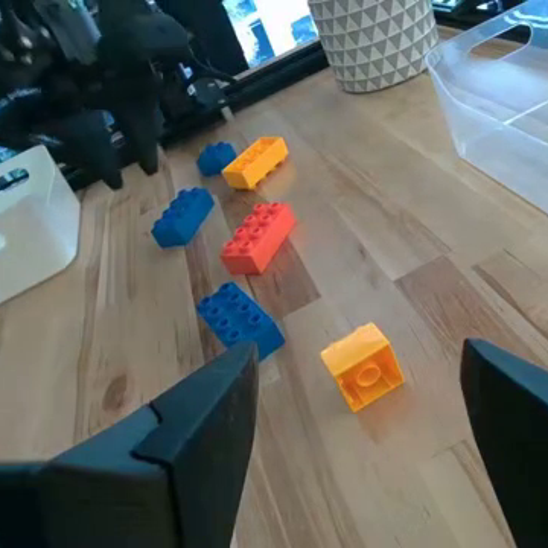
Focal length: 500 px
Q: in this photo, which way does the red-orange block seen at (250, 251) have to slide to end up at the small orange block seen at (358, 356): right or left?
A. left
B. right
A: B
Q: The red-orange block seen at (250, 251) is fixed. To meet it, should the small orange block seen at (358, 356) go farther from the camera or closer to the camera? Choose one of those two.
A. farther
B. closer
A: A
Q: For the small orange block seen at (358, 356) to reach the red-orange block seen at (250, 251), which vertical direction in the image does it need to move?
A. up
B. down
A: A
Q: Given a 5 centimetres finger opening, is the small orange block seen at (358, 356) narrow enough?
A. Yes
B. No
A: A
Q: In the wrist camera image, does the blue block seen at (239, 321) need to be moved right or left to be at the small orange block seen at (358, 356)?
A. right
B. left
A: A
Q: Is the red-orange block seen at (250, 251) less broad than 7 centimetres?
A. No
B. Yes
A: B
